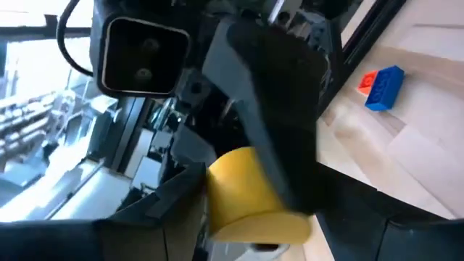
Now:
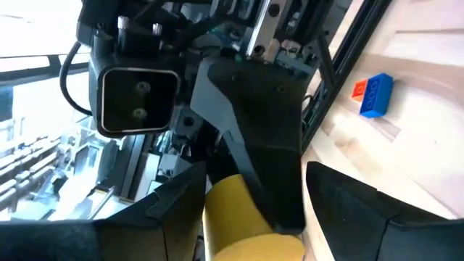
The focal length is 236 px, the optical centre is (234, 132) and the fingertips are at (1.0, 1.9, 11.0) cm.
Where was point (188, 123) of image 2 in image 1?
[196, 90]
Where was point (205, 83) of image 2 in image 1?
[223, 45]
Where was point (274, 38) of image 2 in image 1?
[300, 7]
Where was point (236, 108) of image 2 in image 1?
[254, 76]
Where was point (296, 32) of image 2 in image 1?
[324, 3]
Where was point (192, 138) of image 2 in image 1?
[197, 106]
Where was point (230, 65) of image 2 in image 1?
[252, 28]
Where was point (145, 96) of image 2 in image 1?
[152, 55]
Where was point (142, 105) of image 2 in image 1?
[148, 65]
